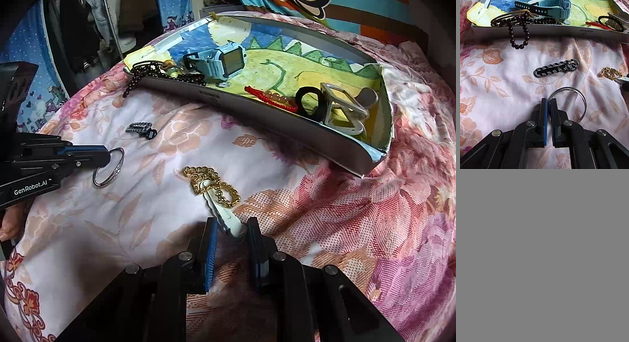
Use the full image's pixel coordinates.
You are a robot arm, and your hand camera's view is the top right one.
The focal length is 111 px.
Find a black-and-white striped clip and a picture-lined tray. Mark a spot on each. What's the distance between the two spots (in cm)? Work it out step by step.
Black-and-white striped clip: pixel (557, 68), depth ≈ 14.0 cm
Picture-lined tray: pixel (567, 33), depth ≈ 16.4 cm
Gap across the image ≈ 6.0 cm
Depth gap = 16.4 - 14.0 = 2.4 cm
Distance = √(gap across the image² + depth gap²) = √(6.0² + 2.4²) = 6.5 cm
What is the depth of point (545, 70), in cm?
14.0
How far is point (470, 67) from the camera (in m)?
0.12
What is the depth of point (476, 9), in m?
0.14
